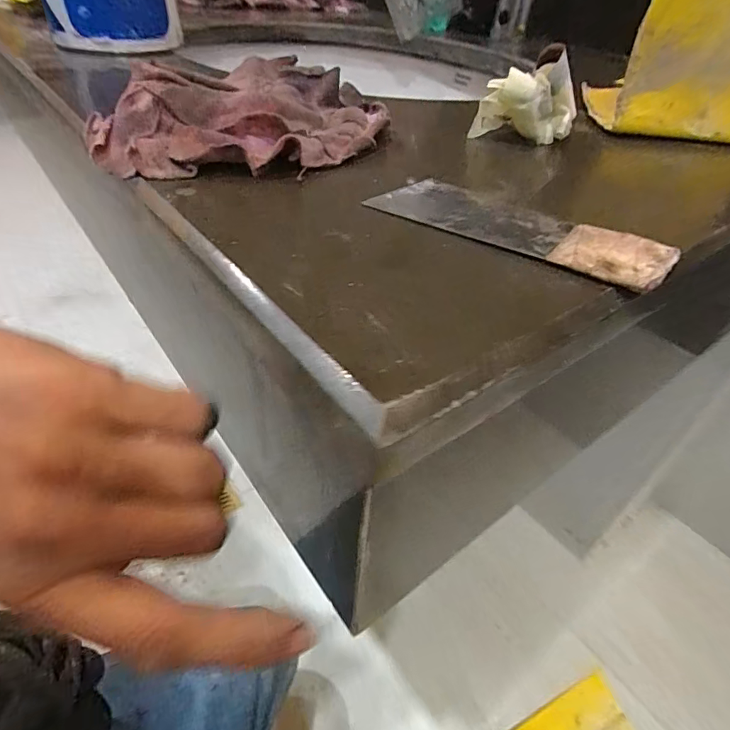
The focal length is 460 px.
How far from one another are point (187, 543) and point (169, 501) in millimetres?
16

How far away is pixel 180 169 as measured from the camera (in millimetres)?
182

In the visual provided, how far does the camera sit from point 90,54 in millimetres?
368

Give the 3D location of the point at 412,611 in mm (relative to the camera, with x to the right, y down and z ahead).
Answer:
(87, 447, 830)

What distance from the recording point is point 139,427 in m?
0.143

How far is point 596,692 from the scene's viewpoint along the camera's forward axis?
21.8cm

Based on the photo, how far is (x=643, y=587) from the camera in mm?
894

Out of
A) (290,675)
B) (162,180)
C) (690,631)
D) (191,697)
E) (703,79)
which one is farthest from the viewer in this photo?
(690,631)

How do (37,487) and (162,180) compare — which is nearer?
(37,487)

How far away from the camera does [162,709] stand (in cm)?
47.2

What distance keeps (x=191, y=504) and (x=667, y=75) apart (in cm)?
30.9

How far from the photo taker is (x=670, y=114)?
0.249 meters

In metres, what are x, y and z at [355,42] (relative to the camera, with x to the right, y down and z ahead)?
(-0.013, -0.433, 0.617)

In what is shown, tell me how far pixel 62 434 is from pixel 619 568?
3.476ft

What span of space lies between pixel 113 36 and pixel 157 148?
258 millimetres

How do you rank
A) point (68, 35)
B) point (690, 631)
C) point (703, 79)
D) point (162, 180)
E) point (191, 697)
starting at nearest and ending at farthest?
point (162, 180), point (703, 79), point (68, 35), point (191, 697), point (690, 631)

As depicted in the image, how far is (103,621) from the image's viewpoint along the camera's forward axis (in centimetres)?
13.1

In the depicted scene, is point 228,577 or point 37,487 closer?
point 37,487

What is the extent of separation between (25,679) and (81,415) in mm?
299

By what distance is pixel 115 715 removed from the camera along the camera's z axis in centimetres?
45.7

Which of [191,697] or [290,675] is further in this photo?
[290,675]

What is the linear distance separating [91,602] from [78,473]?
0.122 ft

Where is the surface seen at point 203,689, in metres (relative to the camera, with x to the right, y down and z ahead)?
(-0.176, 0.356, 0.502)
